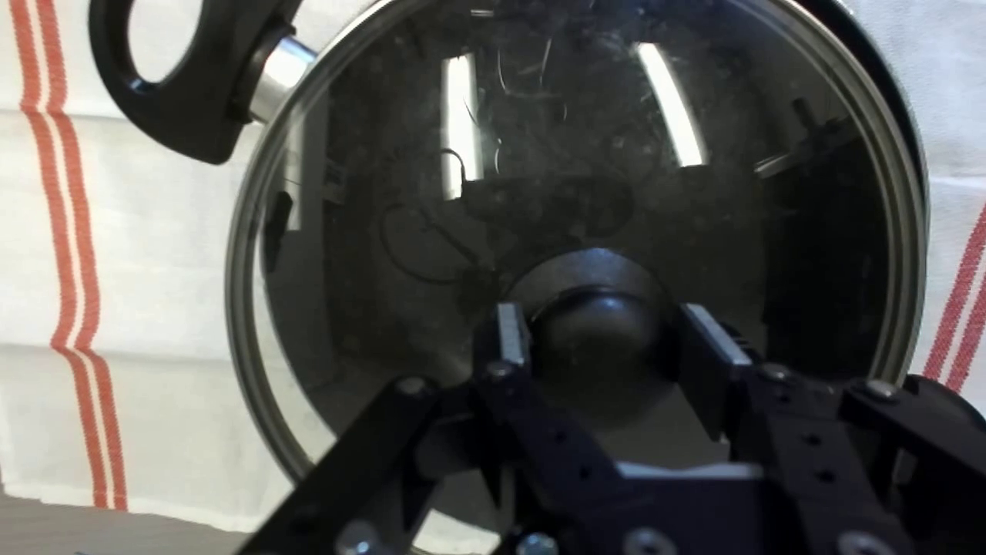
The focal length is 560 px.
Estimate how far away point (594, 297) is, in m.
0.161
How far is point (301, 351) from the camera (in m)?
0.220
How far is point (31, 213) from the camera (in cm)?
35.8
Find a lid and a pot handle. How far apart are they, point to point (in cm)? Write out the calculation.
Lid: pixel (525, 151), depth: about 19.9 cm
Pot handle: pixel (189, 109), depth: about 21.8 cm
Gap in the image plane: about 13.0 cm
Depth gap = 21.8 - 19.9 = 1.9 cm
Straight-line distance = sqrt(gap in the image plane^2 + depth gap^2) = sqrt(13.0^2 + 1.9^2) = 13.1 cm
